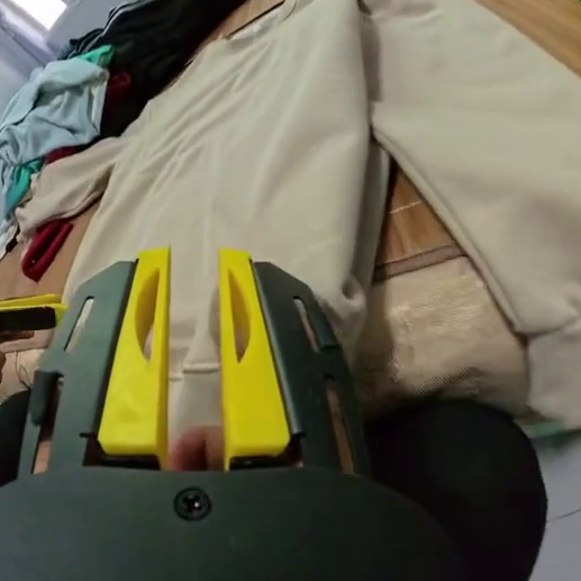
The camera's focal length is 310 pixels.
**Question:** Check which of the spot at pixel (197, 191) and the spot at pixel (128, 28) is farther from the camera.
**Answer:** the spot at pixel (128, 28)

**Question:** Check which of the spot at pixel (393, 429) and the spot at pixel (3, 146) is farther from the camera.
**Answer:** the spot at pixel (3, 146)

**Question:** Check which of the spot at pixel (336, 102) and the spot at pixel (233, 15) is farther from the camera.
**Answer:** the spot at pixel (233, 15)

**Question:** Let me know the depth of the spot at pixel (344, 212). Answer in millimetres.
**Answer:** about 188 millimetres

